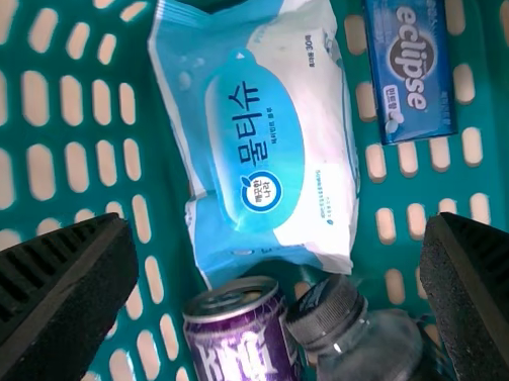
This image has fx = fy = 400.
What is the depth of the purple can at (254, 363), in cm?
20.0
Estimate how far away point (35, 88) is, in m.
0.161
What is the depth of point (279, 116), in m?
0.180
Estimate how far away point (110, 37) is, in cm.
19.6
